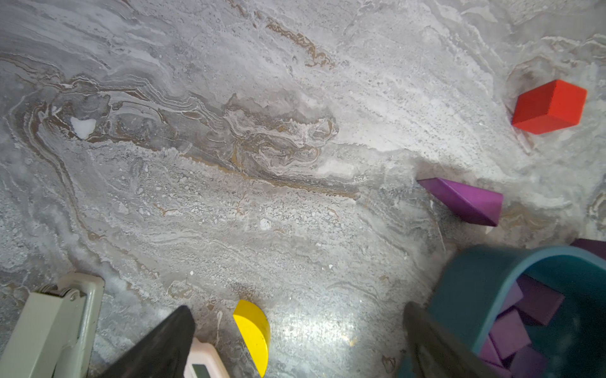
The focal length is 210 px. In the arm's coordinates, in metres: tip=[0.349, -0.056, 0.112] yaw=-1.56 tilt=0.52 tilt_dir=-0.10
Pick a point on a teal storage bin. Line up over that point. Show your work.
Teal storage bin: pixel (480, 274)
Where the gripper would land: (291, 258)
Gap right in the picture ~ 0.137 m
Gap up in the picture ~ -0.003 m
Picture right, in the arm's axes = (cos(yaw), sin(yaw)) = (cos(-1.56), sin(-1.56)) = (0.011, -1.000)
Picture up, in the arm's axes = (-sin(yaw), cos(yaw)) = (1.000, 0.011)
Move = gap right * picture right + gap up * picture up = 0.137 * (0.011, -1.000) + (-0.003) * (1.000, 0.011) = (-0.001, -0.137) m
Target = tip + move = (0.349, -0.056) + (-0.001, -0.137) = (0.348, -0.193) m
Length of the move = sqrt((-0.001)**2 + (-0.137)**2) = 0.137 m
Already lined up (within 0.02 m)? 0.137 >= 0.02, so no
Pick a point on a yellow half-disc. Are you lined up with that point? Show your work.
Yellow half-disc: pixel (249, 317)
Where the gripper would land: (291, 258)
Gap right in the picture ~ -0.034 m
Gap up in the picture ~ -0.039 m
Picture right, in the arm's axes = (cos(yaw), sin(yaw)) = (cos(-1.56), sin(-1.56)) = (0.011, -1.000)
Picture up, in the arm's axes = (-sin(yaw), cos(yaw)) = (1.000, 0.011)
Move = gap right * picture right + gap up * picture up = -0.034 * (0.011, -1.000) + (-0.039) * (1.000, 0.011) = (-0.039, 0.034) m
Target = tip + move = (0.349, -0.056) + (-0.039, 0.034) = (0.310, -0.022) m
Length of the move = sqrt((-0.039)**2 + 0.034**2) = 0.052 m
Lined up (within 0.02 m)? 0.052 >= 0.02, so no
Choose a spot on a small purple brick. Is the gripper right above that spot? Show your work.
Small purple brick: pixel (541, 301)
Where the gripper would land: (291, 258)
Gap right in the picture ~ 0.208 m
Gap up in the picture ~ -0.030 m
Picture right, in the arm's axes = (cos(yaw), sin(yaw)) = (cos(-1.56), sin(-1.56)) = (0.011, -1.000)
Picture up, in the arm's axes = (-sin(yaw), cos(yaw)) = (1.000, 0.011)
Move = gap right * picture right + gap up * picture up = 0.208 * (0.011, -1.000) + (-0.030) * (1.000, 0.011) = (-0.028, -0.208) m
Target = tip + move = (0.349, -0.056) + (-0.028, -0.208) = (0.321, -0.264) m
Length of the move = sqrt((-0.028)**2 + (-0.208)**2) = 0.210 m
Lined up (within 0.02 m)? 0.210 >= 0.02, so no
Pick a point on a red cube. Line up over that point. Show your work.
Red cube: pixel (550, 106)
Where the gripper would land: (291, 258)
Gap right in the picture ~ 0.212 m
Gap up in the picture ~ 0.121 m
Picture right, in the arm's axes = (cos(yaw), sin(yaw)) = (cos(-1.56), sin(-1.56)) = (0.011, -1.000)
Picture up, in the arm's axes = (-sin(yaw), cos(yaw)) = (1.000, 0.011)
Move = gap right * picture right + gap up * picture up = 0.212 * (0.011, -1.000) + 0.121 * (1.000, 0.011) = (0.123, -0.211) m
Target = tip + move = (0.349, -0.056) + (0.123, -0.211) = (0.472, -0.267) m
Length of the move = sqrt(0.123**2 + (-0.211)**2) = 0.244 m
Already lined up (within 0.02 m)? 0.244 >= 0.02, so no
